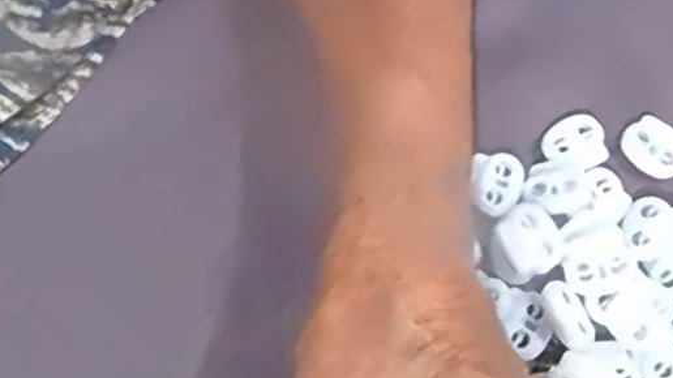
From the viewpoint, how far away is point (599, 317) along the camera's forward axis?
241 mm

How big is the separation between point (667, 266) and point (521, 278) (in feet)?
0.158

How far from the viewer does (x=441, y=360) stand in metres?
0.179

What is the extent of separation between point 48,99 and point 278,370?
0.390 feet

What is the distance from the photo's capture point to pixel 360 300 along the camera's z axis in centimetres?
18.8

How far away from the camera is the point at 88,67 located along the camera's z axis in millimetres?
270

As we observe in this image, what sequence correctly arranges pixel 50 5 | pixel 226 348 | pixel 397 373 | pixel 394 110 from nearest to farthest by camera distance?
pixel 397 373 → pixel 394 110 → pixel 50 5 → pixel 226 348

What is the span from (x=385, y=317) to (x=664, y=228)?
0.377 ft

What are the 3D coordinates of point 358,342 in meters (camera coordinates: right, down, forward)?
(0.005, 0.036, 0.184)

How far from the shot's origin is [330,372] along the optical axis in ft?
0.610

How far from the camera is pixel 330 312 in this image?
0.192 meters

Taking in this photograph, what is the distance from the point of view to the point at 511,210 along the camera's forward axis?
0.249 m

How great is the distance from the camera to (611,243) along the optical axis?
0.798ft

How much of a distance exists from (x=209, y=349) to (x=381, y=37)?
0.112m

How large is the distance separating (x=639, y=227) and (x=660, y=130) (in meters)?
0.037

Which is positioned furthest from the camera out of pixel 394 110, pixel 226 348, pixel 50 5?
pixel 226 348

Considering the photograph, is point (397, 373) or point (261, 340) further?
point (261, 340)

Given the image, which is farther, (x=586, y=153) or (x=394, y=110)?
(x=586, y=153)

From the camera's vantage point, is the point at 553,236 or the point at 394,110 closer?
the point at 394,110

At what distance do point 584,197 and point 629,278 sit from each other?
2.9 centimetres

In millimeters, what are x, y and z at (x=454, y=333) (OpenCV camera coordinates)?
(28, 34, 183)

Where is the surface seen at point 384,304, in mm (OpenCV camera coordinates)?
(12, 27, 185)

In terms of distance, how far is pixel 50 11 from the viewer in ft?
0.747
